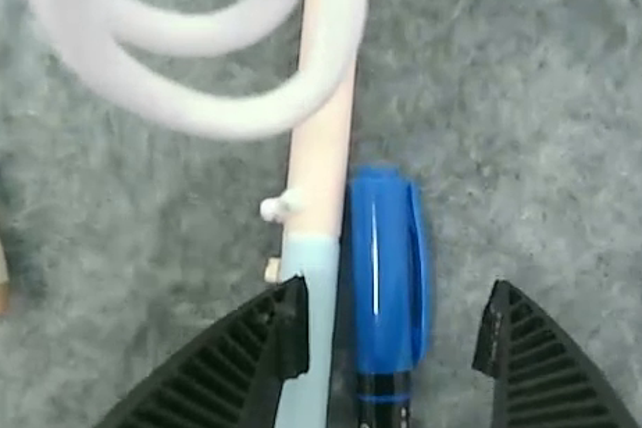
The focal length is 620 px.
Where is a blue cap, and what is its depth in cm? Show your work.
Pixel: (391, 261)
Endpoints: (385, 167), (395, 373)
Apparent span = √((395 - 385)² + (373 - 167)²) = 206 px
Physical span ≈ 4.2 cm
Distance from the camera = focal length × physical span / apparent span = 620 × 4.2 / 206 = 12.6 cm
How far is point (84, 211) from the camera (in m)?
0.132
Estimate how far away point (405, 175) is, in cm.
13.8
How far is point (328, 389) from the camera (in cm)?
13.2
